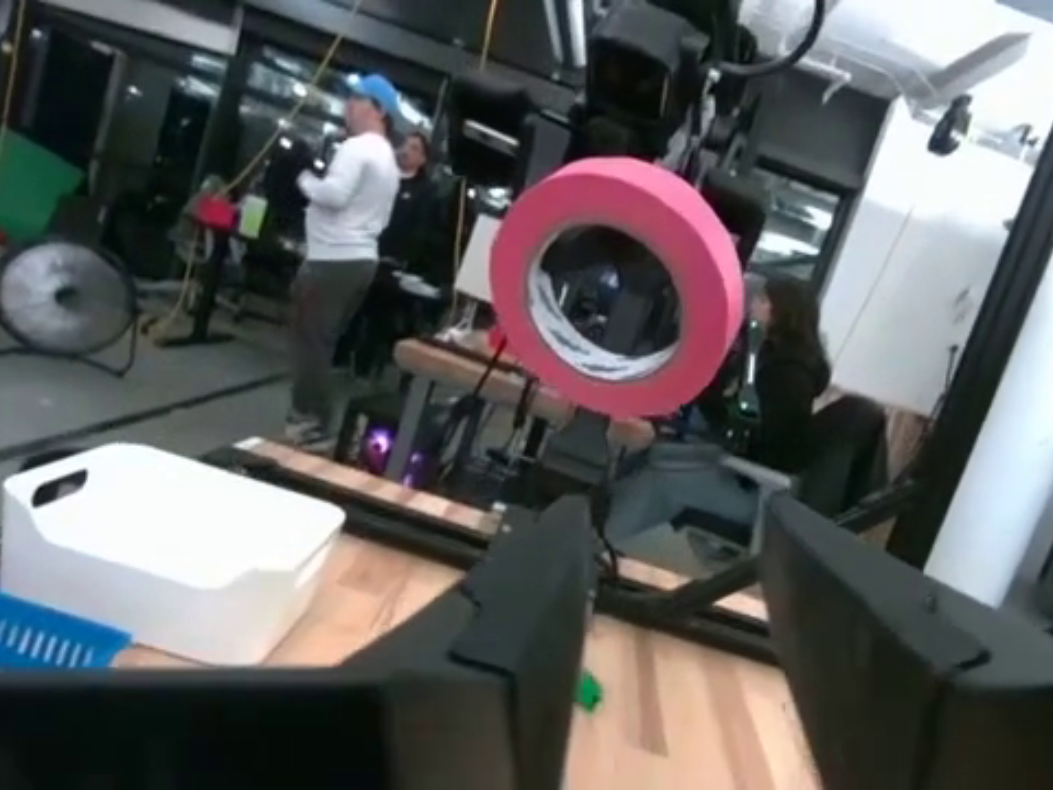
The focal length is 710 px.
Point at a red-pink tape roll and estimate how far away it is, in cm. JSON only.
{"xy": [617, 194], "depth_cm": 29.2}
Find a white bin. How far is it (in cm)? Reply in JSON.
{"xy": [178, 551], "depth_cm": 57.7}
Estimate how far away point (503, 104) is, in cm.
39.4
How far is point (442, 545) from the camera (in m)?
0.76
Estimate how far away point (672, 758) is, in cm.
54.6
